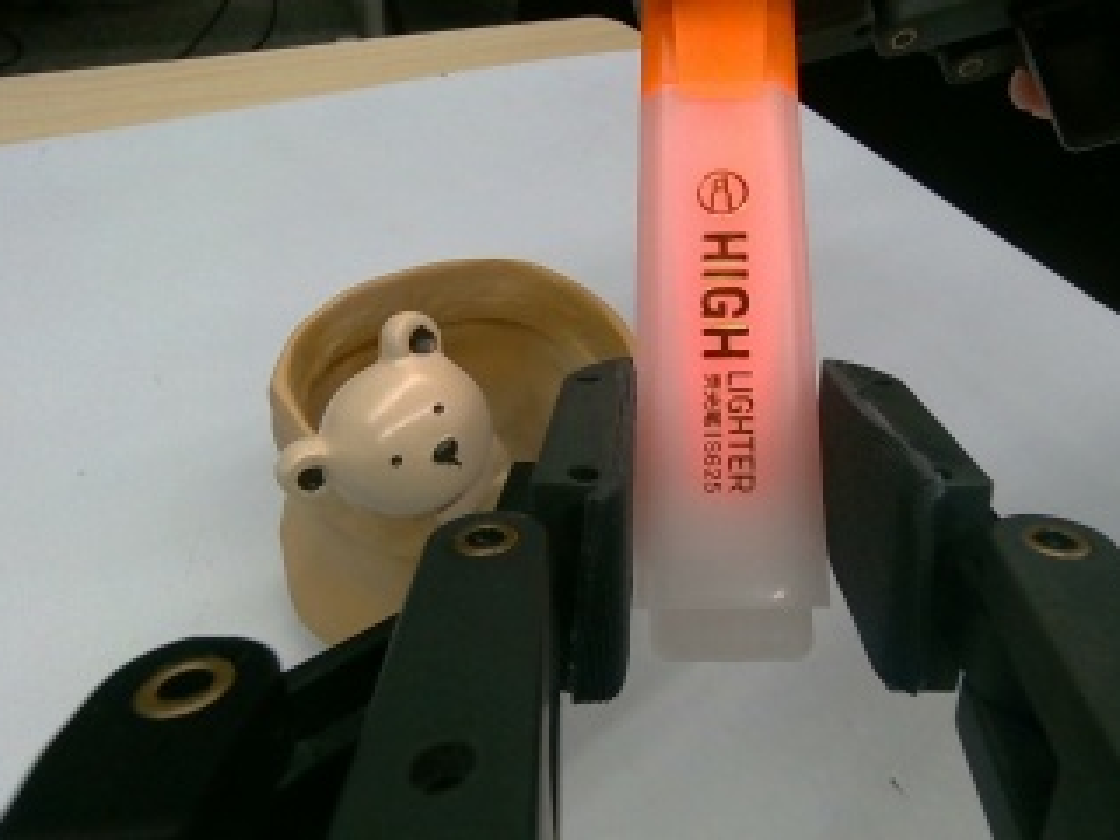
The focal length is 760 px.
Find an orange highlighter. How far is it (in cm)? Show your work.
Position in the image: (729, 533)
Edges: (639, 334), (810, 323)
Span in pixels = √((810 − 639)² + (334 − 323)²) = 171 px
True span ≈ 2.3 cm
Depth = focal length × true span / span in pixels = 760 × 2.3 / 171 = 10.2 cm
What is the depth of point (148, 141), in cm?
31.2
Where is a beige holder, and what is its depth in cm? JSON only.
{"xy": [530, 327], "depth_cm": 19.4}
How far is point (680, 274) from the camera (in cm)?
10.2
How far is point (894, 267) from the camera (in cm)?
36.3
